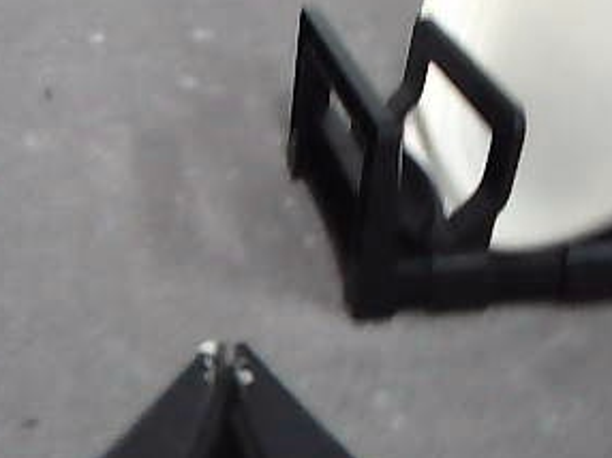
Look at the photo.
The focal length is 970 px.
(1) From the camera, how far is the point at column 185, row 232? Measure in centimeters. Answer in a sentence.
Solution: Along the camera's viewing axis, the point at column 185, row 232 is 41 centimeters out.
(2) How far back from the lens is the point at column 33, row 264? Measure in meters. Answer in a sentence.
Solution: The distance from the camera to the point at column 33, row 264 is 0.38 meters.
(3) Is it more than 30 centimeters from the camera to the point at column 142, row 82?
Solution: yes
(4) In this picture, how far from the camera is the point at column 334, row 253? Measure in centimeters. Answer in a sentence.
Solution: Measured from the camera, the point at column 334, row 253 is 40 centimeters away.
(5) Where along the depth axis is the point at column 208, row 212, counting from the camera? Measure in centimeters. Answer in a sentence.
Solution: The point at column 208, row 212 appears at a camera distance of 42 centimeters.
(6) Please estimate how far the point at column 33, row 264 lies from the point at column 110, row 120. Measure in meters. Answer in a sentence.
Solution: The estimated distance from the point at column 110, row 120 to the point at column 33, row 264 is 0.13 meters.
